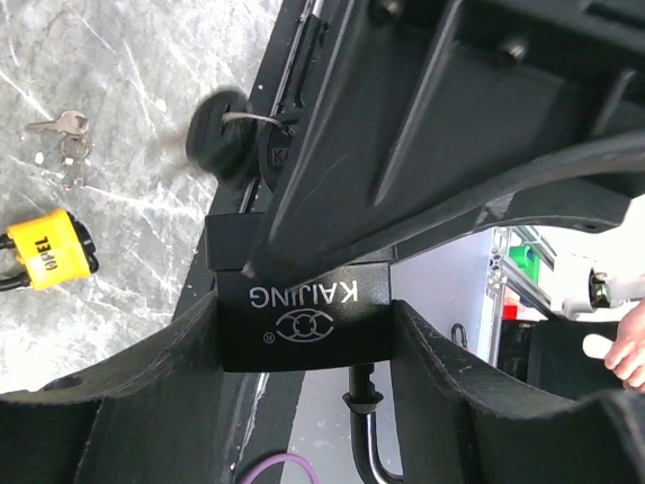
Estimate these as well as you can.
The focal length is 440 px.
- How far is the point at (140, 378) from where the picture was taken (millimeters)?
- Maybe 80mm.
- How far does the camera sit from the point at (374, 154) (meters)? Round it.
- About 0.11m from the camera.
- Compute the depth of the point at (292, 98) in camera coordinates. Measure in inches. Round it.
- That's 19in.
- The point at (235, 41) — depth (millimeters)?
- About 437mm from the camera.
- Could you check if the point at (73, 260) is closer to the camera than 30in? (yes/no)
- Yes
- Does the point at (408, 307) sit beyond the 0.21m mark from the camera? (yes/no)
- No
